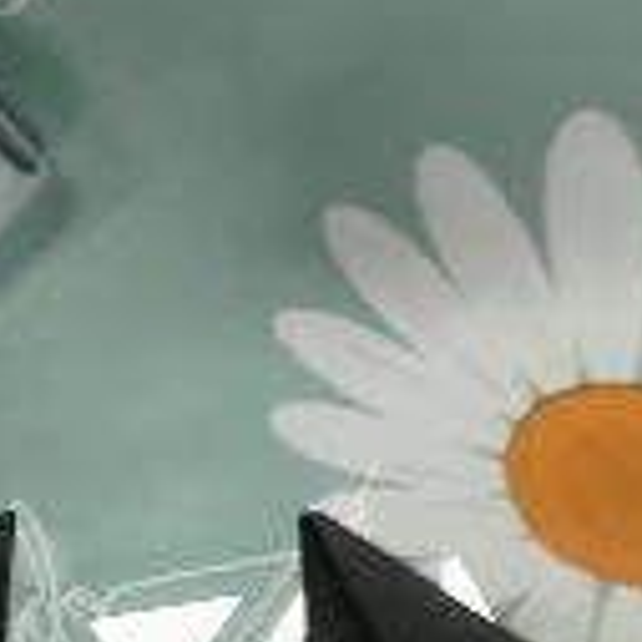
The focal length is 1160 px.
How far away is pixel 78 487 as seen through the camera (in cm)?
26.3

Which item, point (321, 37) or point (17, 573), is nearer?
point (321, 37)

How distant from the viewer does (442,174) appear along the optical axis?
0.189 m

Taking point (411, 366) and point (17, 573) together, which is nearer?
point (411, 366)

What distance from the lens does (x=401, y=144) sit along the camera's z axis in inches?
7.44

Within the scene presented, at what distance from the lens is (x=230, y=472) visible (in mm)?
241

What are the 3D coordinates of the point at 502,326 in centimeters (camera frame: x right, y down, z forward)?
(3.0, 0.1, 19.8)

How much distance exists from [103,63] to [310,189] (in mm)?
43

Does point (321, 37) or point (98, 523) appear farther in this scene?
point (98, 523)

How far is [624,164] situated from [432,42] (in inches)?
1.30

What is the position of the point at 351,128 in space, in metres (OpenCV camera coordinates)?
(0.005, -0.031, 0.191)

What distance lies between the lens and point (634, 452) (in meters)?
0.199

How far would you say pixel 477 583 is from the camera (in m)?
0.228

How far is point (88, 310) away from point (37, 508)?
6.5 centimetres

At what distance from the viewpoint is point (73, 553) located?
275 mm

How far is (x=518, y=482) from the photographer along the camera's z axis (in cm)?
21.2

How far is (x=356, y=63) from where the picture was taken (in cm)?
18.5

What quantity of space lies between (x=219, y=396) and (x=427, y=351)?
0.153ft

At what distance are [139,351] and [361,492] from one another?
5.2 centimetres

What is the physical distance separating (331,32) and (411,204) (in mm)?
31

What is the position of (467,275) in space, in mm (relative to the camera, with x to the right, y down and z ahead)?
(24, -7, 196)
